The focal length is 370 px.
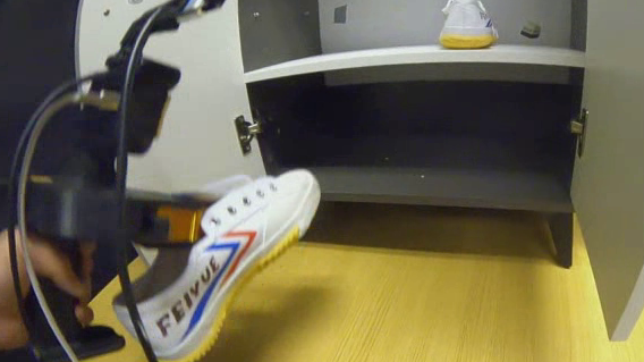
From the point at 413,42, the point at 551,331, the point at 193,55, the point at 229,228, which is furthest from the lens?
the point at 413,42

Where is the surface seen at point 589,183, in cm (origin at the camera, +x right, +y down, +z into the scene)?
(25.0, -0.5, 27.6)

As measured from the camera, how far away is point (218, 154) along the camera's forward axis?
48.8 cm

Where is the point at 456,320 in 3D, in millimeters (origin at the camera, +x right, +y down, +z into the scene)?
(153, 190, 380)

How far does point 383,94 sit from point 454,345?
1.830ft

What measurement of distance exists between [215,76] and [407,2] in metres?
0.401

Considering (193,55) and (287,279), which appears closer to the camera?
(193,55)

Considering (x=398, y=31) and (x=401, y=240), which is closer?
(x=401, y=240)

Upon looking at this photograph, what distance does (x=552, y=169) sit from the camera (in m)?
0.440

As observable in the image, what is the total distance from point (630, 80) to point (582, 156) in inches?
6.44

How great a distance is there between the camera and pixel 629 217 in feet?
0.546

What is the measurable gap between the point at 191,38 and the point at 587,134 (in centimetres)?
48.9

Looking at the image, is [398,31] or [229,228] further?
[398,31]

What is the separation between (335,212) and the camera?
2.314 ft

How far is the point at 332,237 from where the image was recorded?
62.6 centimetres

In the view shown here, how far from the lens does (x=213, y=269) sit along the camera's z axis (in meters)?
0.255

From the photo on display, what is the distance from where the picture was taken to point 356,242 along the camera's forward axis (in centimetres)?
59.3

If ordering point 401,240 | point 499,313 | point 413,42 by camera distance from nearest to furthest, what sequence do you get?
point 499,313 < point 401,240 < point 413,42

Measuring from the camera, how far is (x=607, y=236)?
20.9 cm

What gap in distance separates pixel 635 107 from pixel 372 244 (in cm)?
46.6

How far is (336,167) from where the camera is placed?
1.955 feet

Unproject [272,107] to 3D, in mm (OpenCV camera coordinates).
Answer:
(-90, -138, 598)

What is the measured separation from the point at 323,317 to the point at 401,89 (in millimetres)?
506
